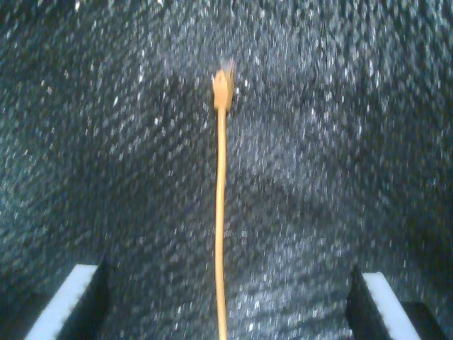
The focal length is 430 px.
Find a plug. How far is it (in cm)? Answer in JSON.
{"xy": [223, 88], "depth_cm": 34.0}
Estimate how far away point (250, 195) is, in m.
0.340
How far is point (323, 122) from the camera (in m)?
0.341
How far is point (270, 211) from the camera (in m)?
0.340
